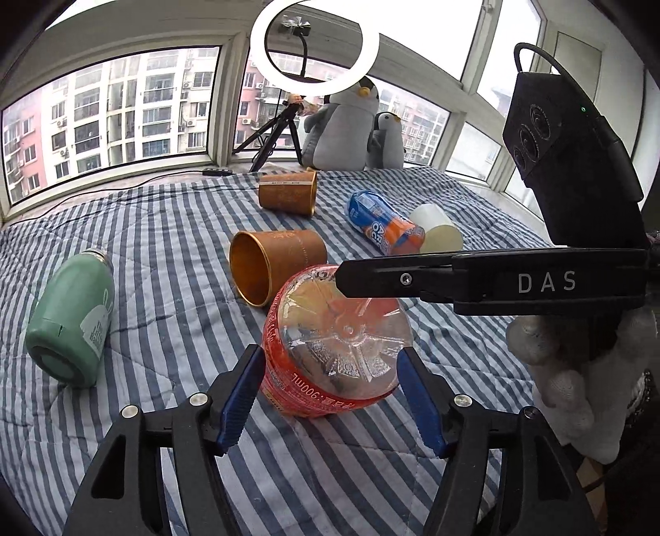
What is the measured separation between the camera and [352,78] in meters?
0.38

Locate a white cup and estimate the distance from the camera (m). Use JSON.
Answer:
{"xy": [437, 231], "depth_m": 0.344}

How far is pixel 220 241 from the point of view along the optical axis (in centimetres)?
30.3

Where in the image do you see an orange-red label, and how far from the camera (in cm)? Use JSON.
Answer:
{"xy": [297, 390], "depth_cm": 11.6}

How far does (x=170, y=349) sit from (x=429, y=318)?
28.0 centimetres

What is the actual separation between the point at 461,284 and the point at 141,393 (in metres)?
0.22

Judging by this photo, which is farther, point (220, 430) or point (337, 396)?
point (337, 396)

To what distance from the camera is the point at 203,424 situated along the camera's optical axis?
0.06 metres

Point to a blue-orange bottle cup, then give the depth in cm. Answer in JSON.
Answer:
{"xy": [384, 227], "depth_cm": 33.2}

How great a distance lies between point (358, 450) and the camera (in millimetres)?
160

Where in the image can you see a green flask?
(70, 318)

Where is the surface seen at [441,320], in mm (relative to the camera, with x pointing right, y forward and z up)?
(137, 290, -48)

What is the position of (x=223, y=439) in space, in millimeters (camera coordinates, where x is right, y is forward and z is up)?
(-33, 62, -49)

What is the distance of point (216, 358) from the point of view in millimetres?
191

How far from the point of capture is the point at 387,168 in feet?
2.31

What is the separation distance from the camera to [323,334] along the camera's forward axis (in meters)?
0.12

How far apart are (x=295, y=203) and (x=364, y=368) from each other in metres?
0.30

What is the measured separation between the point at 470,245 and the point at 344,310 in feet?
1.49

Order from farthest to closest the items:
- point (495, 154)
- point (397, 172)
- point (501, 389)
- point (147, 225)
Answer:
point (495, 154), point (397, 172), point (147, 225), point (501, 389)

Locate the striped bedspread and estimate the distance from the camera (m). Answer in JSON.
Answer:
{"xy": [165, 231], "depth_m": 0.294}

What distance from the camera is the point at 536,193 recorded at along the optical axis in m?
0.11

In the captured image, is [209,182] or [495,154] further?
[495,154]
